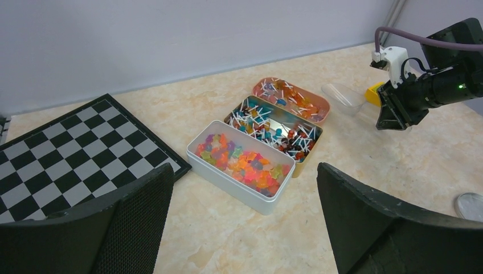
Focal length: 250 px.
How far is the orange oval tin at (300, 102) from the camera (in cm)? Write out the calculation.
Actual size ≈ 18.4 cm
Endpoints: (257, 83), (326, 114)
Apparent size = √((326 − 257)² + (114 − 83)²) = 76 px
Depth = focal length × actual size / apparent size = 250 × 18.4 / 76 = 60.5 cm
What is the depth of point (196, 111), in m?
0.61
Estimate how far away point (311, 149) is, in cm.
47.9
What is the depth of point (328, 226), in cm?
12.8
